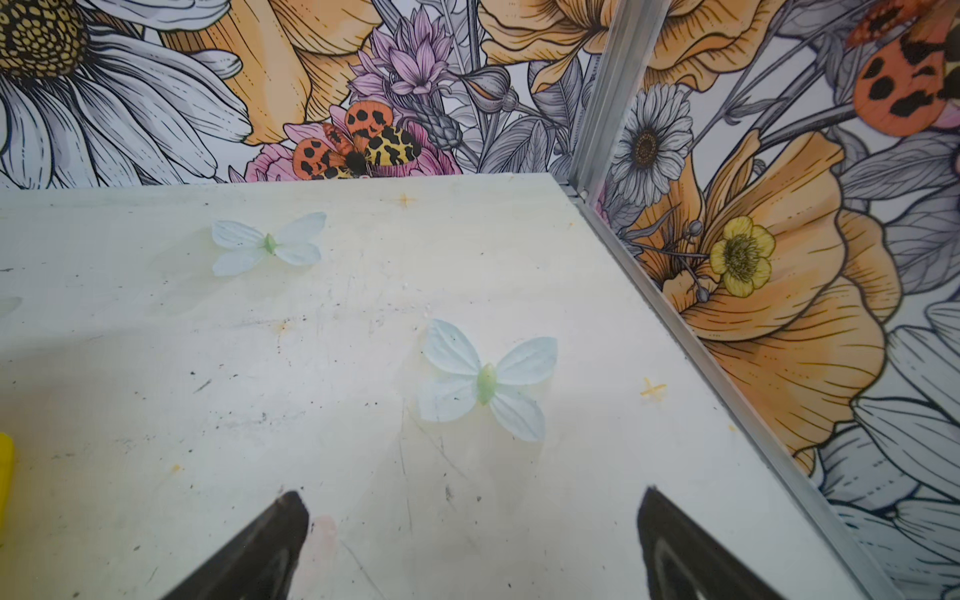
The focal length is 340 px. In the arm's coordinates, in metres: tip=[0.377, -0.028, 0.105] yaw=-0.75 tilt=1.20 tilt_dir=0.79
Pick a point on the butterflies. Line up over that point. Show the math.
Butterflies: pixel (485, 381)
Going straight down, the gripper lands at: (453, 566)
Offset right in the picture ≈ 0.021 m
Offset up in the picture ≈ 0.103 m
Picture right, in the arm's axes = (cos(yaw), sin(yaw)) = (cos(-0.75), sin(-0.75)) = (0.732, -0.682)
Picture up, in the arm's axes = (-sin(yaw), cos(yaw)) = (0.682, 0.732)
Move = offset right × picture right + offset up × picture up = 0.021 × (0.732, -0.682) + 0.103 × (0.682, 0.732) = (0.086, 0.061) m
New position = tip + move = (0.377, -0.028) + (0.086, 0.061) = (0.463, 0.033) m
Length of the move = √(0.086² + 0.061²) = 0.105 m
Lined up to begin with (within 0.02 m)? 0.105 ≥ 0.02, so no
